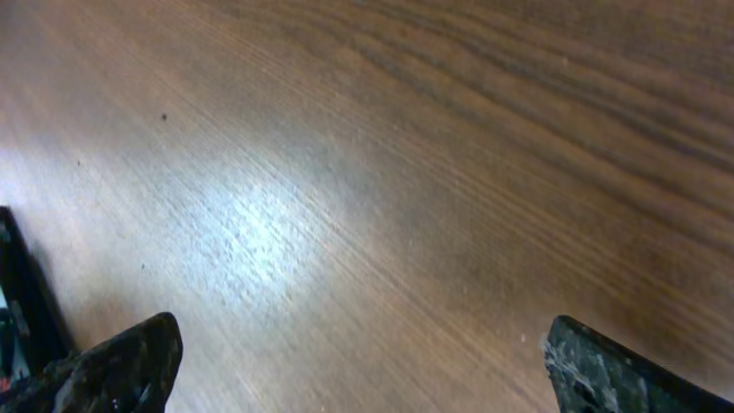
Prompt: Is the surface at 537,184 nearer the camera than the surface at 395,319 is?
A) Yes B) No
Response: A

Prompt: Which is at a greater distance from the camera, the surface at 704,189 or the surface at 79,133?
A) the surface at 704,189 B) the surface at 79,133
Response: B

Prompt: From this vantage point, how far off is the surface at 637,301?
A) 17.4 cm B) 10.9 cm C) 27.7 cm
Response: B

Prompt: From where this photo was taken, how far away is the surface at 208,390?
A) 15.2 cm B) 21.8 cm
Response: B

